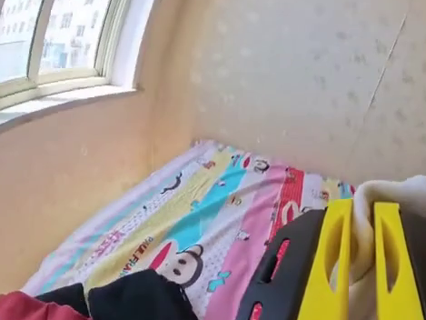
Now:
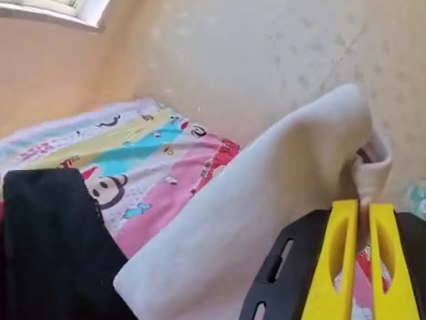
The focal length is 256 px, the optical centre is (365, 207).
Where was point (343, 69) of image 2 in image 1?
[391, 77]
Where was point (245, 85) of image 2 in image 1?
[297, 112]
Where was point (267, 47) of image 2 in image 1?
[309, 70]
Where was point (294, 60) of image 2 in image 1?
[339, 77]
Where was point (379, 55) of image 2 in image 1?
[425, 53]
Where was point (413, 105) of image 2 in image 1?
out of view
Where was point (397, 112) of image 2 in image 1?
out of view
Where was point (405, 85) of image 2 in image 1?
out of view
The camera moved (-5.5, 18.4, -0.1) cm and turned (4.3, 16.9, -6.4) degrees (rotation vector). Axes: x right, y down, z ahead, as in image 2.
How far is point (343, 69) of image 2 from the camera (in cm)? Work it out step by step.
Match in image 1: (391, 77)
Lens distortion: too large to triangulate
Depth ≈ 146.3 cm
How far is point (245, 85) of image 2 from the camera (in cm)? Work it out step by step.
Match in image 1: (297, 112)
Lens distortion: too large to triangulate
Depth ≈ 132.0 cm
